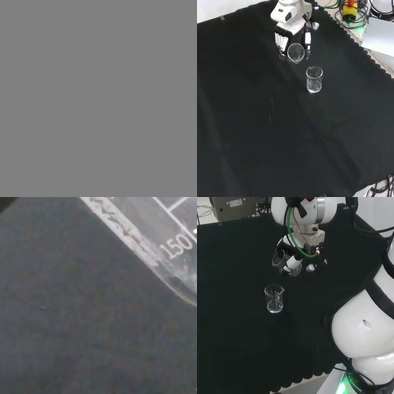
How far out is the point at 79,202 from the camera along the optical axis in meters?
0.366

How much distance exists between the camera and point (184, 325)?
0.938ft

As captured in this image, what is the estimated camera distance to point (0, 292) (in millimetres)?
314

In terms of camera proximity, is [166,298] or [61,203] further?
[61,203]

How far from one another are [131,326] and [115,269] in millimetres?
44

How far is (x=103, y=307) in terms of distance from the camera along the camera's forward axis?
0.299 metres

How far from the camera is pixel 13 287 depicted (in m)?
0.315

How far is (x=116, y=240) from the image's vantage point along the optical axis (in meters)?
0.337

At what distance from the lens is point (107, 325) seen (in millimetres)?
290

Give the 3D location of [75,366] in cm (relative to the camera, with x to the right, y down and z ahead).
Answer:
(-1.1, 3.5, 27.3)

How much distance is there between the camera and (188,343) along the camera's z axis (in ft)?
0.911

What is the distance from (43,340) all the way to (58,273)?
1.97 inches

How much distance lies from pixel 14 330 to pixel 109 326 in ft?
0.163

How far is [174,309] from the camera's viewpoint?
0.294 meters

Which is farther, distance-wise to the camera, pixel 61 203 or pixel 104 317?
pixel 61 203

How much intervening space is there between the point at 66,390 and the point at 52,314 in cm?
5.1

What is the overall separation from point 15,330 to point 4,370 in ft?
0.085

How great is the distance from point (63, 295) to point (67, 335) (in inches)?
1.15

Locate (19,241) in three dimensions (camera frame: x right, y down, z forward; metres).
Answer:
(-0.048, -0.033, 0.344)

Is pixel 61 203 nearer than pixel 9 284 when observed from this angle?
No

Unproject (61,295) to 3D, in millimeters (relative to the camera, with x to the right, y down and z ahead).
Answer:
(-20, 0, 308)
